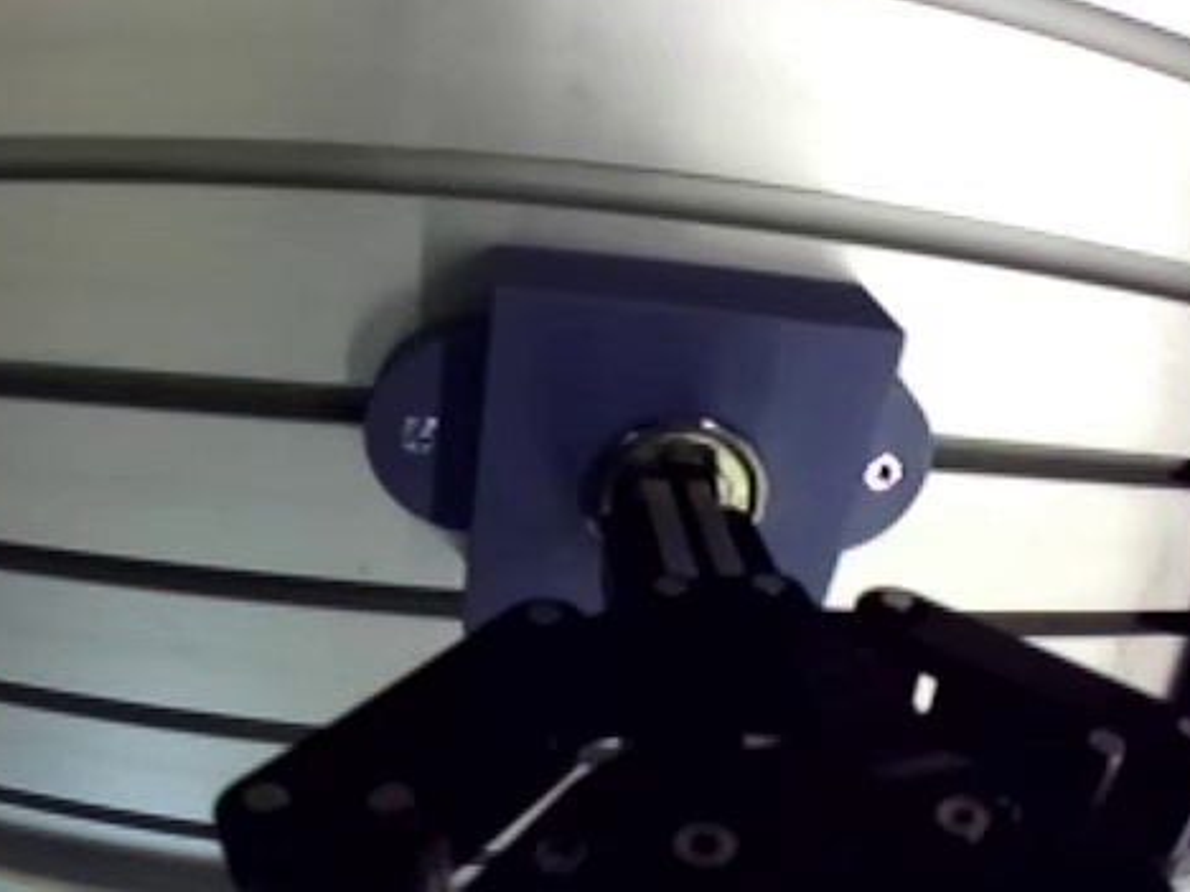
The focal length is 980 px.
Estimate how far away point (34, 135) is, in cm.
16.9
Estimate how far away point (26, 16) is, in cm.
15.8
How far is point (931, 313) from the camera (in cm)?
18.8
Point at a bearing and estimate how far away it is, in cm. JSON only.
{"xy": [731, 453], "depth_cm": 17.2}
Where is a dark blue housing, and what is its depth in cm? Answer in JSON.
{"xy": [560, 382], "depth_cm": 16.9}
